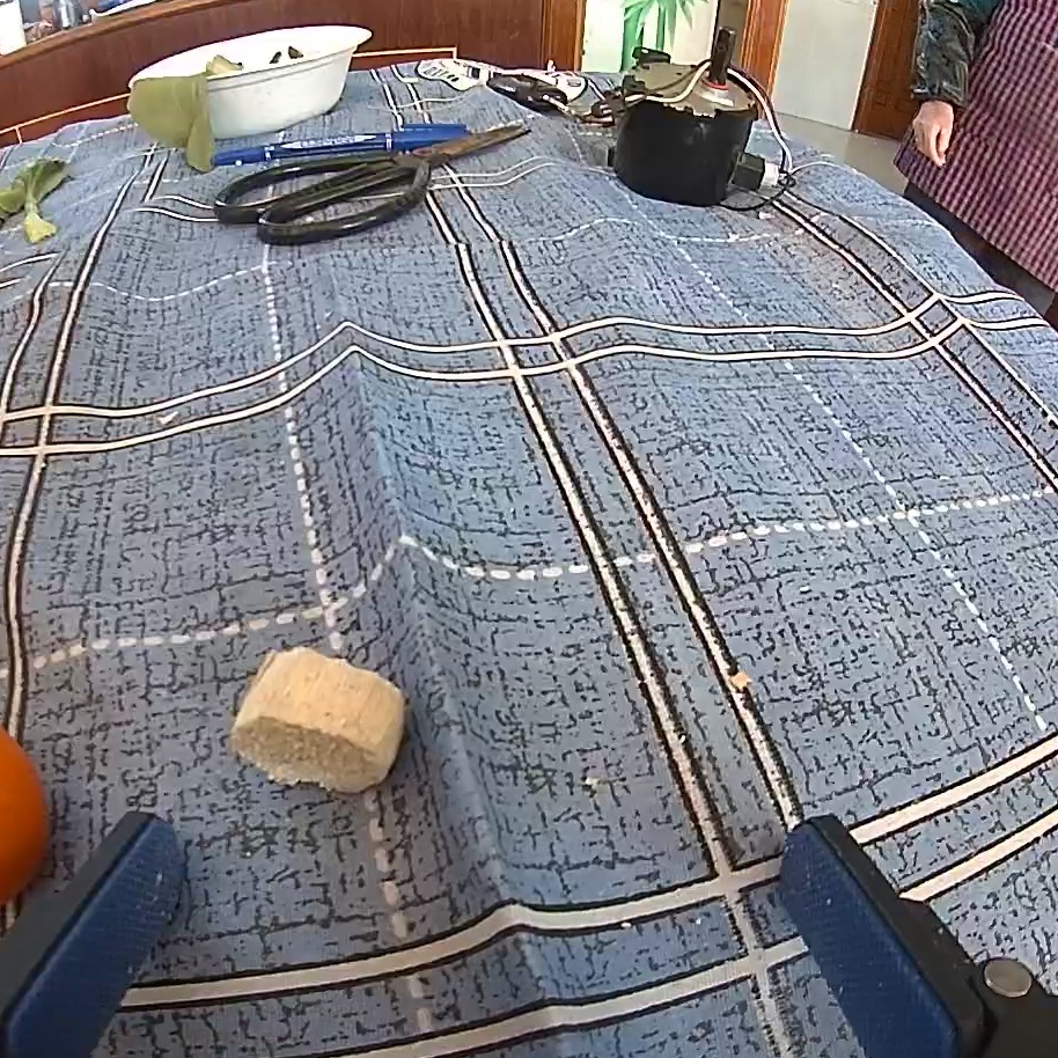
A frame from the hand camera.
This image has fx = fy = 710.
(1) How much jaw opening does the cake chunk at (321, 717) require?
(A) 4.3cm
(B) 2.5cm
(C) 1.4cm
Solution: (B)
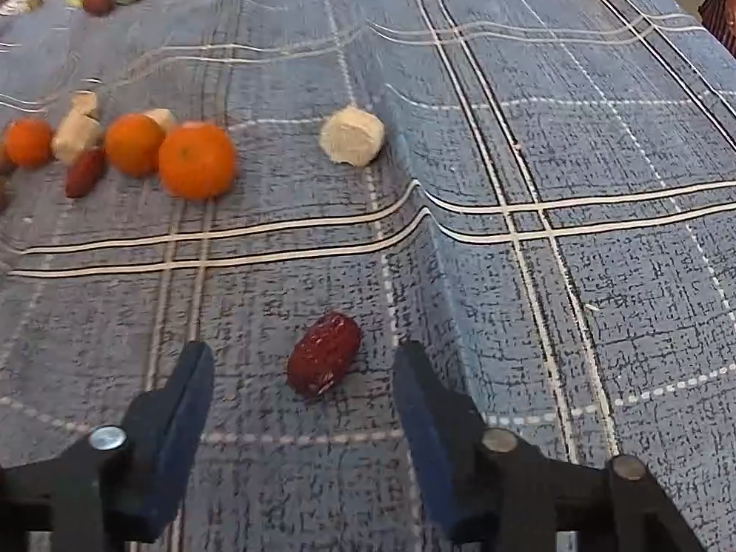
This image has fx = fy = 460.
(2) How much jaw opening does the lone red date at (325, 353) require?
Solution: 1.8cm
